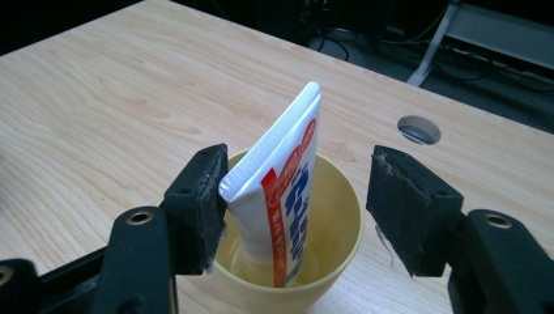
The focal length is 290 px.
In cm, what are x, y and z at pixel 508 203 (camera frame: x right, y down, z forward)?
(22.3, 4.5, 27.0)

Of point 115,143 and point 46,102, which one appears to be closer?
point 115,143

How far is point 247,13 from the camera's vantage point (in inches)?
53.46

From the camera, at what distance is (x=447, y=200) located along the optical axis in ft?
0.23

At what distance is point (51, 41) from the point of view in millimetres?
449

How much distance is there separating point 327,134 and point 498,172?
0.18 meters

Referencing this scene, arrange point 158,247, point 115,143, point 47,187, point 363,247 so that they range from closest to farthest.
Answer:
point 158,247 < point 363,247 < point 47,187 < point 115,143

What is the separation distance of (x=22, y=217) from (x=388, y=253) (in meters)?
0.32

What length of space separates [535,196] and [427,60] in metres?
1.39

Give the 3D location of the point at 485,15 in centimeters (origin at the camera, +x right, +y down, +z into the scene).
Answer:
(91.8, -62.2, 123.8)

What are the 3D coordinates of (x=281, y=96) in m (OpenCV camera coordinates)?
(0.007, -0.079, 0.369)

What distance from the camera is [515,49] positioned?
1.26m

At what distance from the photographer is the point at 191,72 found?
40.0 cm

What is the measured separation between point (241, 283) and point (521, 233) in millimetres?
98

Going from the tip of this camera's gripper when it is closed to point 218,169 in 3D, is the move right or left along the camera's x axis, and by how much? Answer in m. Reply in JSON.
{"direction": "left", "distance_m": 0.027}

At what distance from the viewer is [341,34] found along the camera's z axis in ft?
6.13

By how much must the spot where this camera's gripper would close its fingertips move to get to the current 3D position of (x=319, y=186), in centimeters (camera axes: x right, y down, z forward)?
(1.8, 1.2, 6.6)

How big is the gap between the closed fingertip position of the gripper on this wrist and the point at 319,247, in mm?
113

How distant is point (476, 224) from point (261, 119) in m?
0.29

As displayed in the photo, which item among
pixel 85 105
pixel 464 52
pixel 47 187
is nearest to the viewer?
pixel 47 187

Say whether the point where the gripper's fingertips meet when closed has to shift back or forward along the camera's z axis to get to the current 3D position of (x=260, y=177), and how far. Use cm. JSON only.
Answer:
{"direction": "back", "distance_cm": 3.3}

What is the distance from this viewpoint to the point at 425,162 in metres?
0.30

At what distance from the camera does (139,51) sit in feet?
1.43

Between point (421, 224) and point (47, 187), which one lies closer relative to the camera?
point (421, 224)

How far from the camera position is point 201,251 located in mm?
74

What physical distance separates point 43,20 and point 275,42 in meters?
0.67

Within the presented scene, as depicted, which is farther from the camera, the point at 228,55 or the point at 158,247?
the point at 228,55
